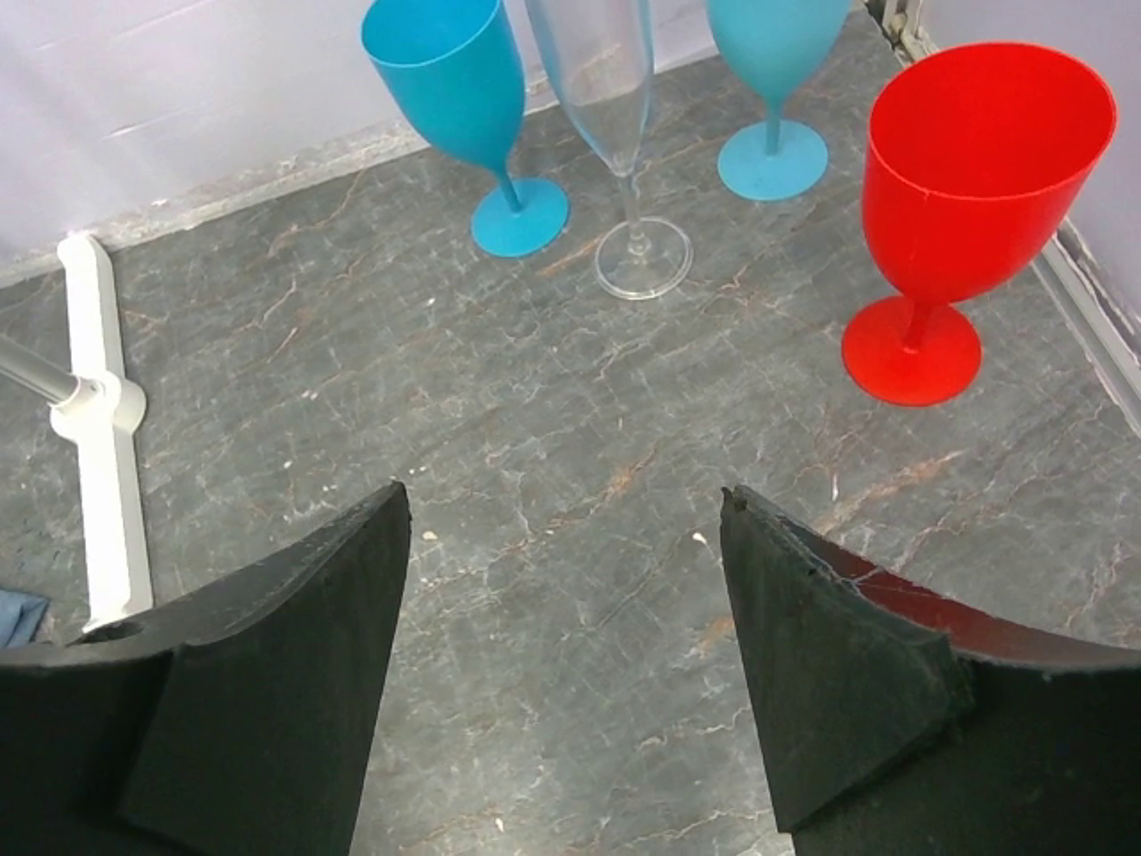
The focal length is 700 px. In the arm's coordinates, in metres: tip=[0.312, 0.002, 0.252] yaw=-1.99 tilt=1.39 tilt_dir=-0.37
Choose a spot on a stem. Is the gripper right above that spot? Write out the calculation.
Stem: at (639, 241)
Going straight down, the gripper lands at: (674, 679)
Offset right in the picture ≈ -0.001 m
Offset up in the picture ≈ 0.279 m
Picture right, in the arm's axes = (cos(yaw), sin(yaw)) = (cos(-1.99), sin(-1.99)) = (-0.407, -0.913)
Picture up, in the arm's axes = (-sin(yaw), cos(yaw)) = (0.913, -0.407)
Move = offset right * picture right + offset up * picture up = -0.001 * (-0.407, -0.913) + 0.279 * (0.913, -0.407) = (0.255, -0.113) m
Target = tip + move = (0.312, 0.002) + (0.255, -0.113) = (0.567, -0.111) m
Distance to move = sqrt(0.255^2 + (-0.113)^2) = 0.279 m
Lined up (within 0.02 m)? 0.279 >= 0.02, so no
